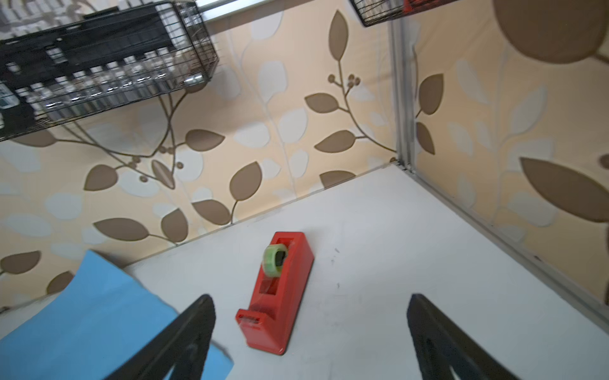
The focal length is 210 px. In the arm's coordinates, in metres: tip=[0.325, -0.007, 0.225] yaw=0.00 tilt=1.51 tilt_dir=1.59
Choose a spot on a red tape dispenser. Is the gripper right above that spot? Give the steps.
Red tape dispenser: pixel (280, 289)
Going straight down, the gripper lands: below the image
Offset right in the image ≈ -0.088 m
Offset up in the image ≈ 0.131 m
Image right, in the arm's axes = (cos(yaw), sin(yaw)) = (cos(0.00), sin(0.00)) = (1.000, 0.000)
Image up, in the arm's axes = (-sin(yaw), cos(yaw)) = (0.000, 1.000)
Move = offset right * image right + offset up * image up = -0.088 * (1.000, 0.000) + 0.131 * (0.000, 1.000) = (-0.088, 0.131) m
New position = tip + move = (0.325, -0.007) + (-0.088, 0.131) = (0.237, 0.124) m
Distance to move = sqrt((-0.088)^2 + 0.131^2) = 0.158 m
Lined up (within 0.02 m)? 0.158 >= 0.02, so no
